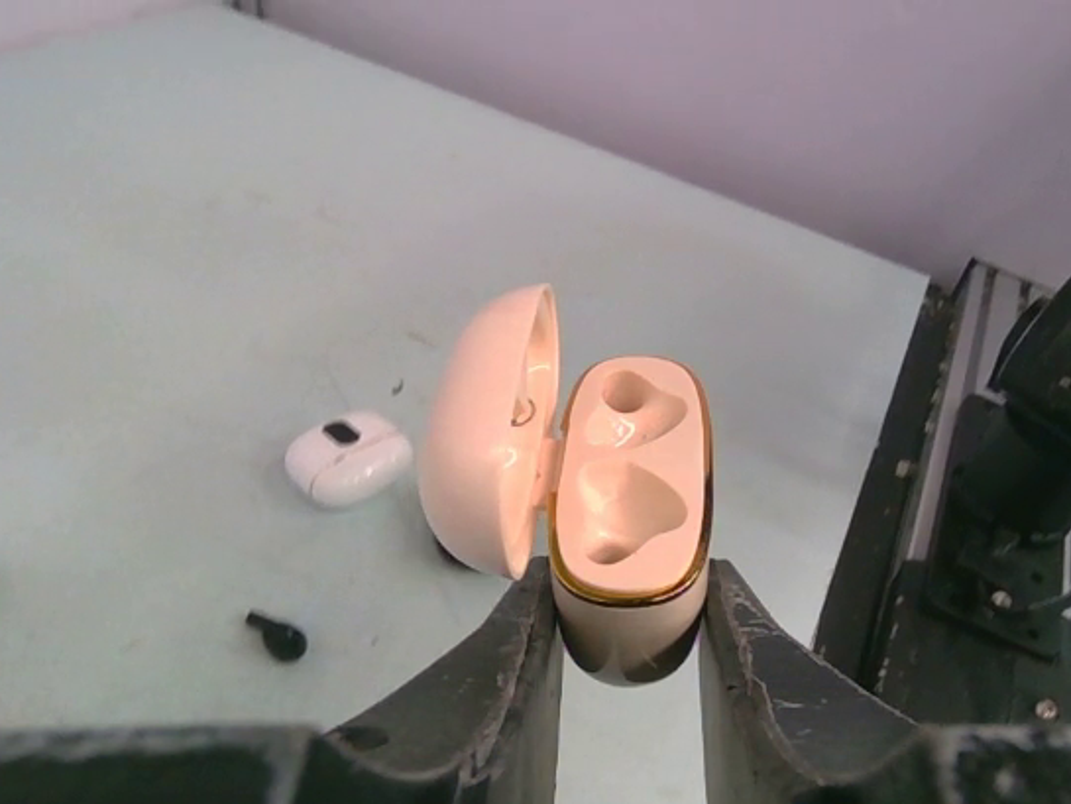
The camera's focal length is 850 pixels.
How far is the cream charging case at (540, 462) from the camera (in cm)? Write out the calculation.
True size ~ 4.1 cm
Endpoints: (434, 400), (706, 561)
Size in pixels = sqrt((706 - 434)**2 + (561 - 400)**2) = 316 px
Depth = focal length * true size / size in pixels = 850 * 4.1 / 316 = 11.0 cm
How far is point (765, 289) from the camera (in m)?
0.611
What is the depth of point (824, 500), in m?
0.465
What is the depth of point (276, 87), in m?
0.681
